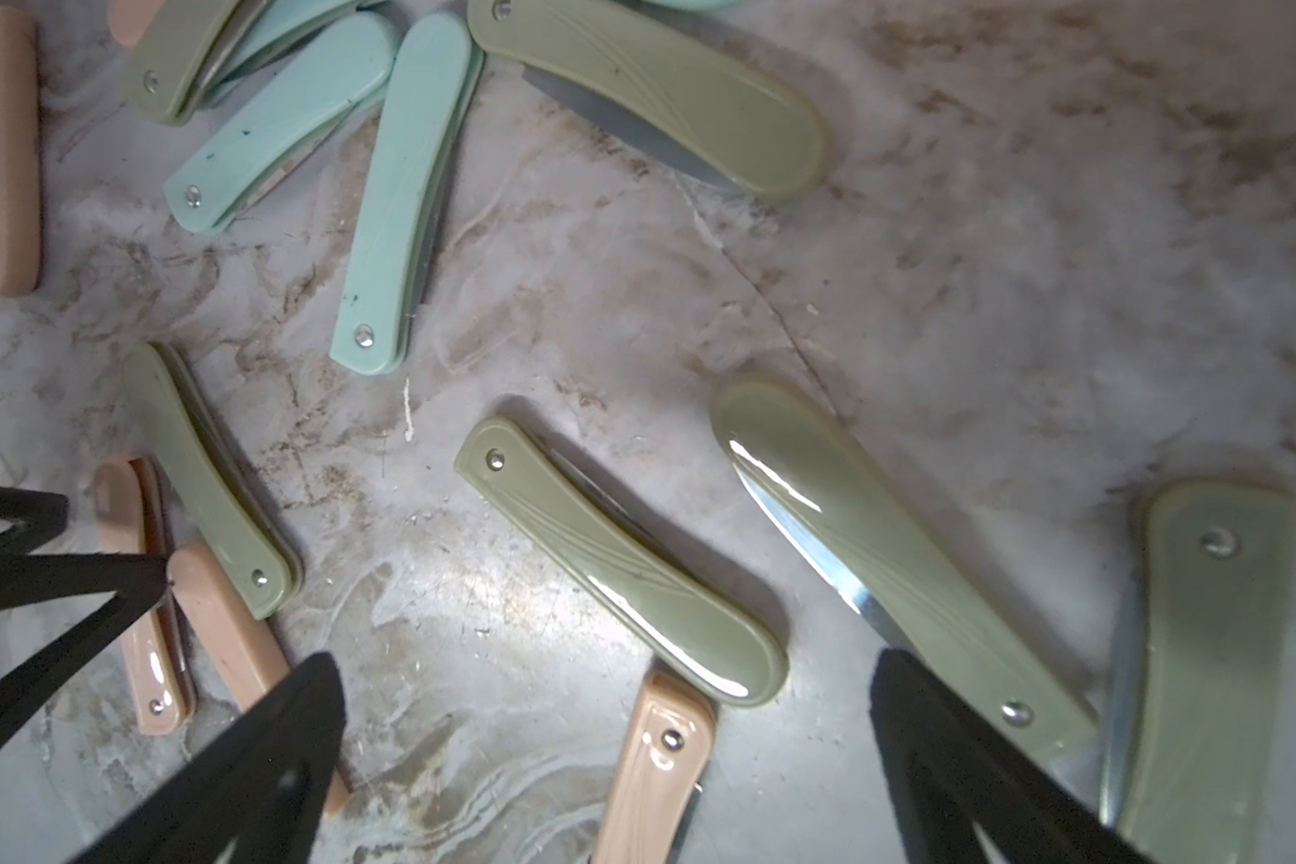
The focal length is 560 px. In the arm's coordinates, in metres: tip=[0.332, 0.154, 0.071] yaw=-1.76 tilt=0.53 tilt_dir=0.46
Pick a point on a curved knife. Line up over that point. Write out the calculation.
Curved knife: pixel (713, 645)
Spot straight below the gripper: (675, 574)
Offset right in the image ≈ 0.010 m
Offset up in the image ≈ -0.015 m
Image right, in the arm's axes = (cos(yaw), sin(yaw)) = (cos(-1.76), sin(-1.76)) = (-0.188, -0.982)
Image up, in the arm's axes = (-sin(yaw), cos(yaw)) = (0.982, -0.188)
Move = offset right × image right + offset up × image up = 0.010 × (-0.188, -0.982) + (-0.015) × (0.982, -0.188) = (-0.017, -0.007) m
Target = tip + move = (0.332, 0.154) + (-0.017, -0.007) = (0.315, 0.147) m
Length of the move = √((-0.017)² + (-0.007)²) = 0.018 m
Already lined up (within 0.02 m)? 0.018 < 0.02, so yes
